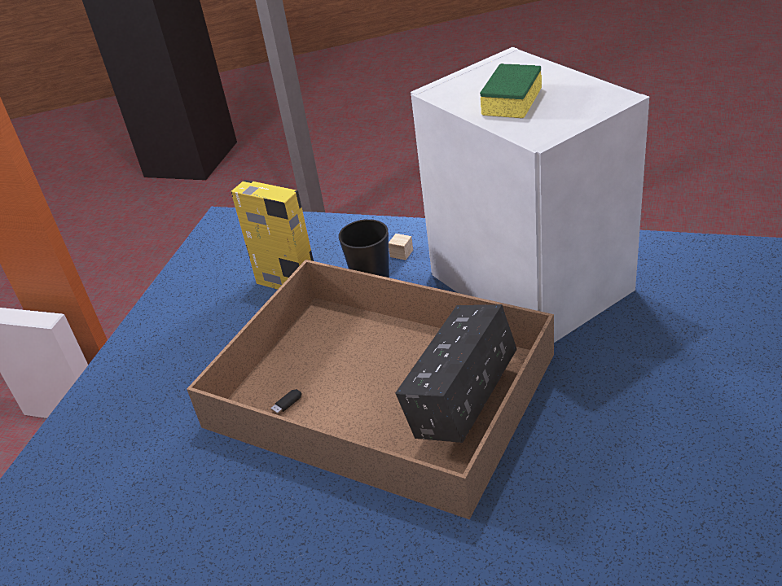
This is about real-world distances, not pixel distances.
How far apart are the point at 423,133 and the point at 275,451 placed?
0.482 m

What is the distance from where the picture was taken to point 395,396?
1.161 meters

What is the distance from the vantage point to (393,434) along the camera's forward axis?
43.62 inches

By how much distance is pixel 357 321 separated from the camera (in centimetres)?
129.6

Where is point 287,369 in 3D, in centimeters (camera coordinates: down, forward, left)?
(11.2, 123.0, 15.0)

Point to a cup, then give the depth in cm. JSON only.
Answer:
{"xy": [368, 255], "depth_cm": 127.2}

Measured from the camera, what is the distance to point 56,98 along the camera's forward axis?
4262 mm

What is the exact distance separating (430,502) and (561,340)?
336 mm

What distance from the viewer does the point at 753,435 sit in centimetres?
103.9

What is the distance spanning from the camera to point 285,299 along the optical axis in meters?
1.279

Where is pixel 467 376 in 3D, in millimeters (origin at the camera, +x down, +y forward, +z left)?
(102, 1038, -93)

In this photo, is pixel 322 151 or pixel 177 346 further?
pixel 322 151

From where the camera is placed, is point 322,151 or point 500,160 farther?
point 322,151

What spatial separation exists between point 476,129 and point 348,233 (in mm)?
314

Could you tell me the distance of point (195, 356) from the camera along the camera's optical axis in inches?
50.48

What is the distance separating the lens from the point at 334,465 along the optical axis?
3.484 feet

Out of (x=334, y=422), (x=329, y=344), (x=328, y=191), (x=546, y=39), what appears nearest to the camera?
(x=334, y=422)

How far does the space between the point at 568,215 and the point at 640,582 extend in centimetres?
45.3
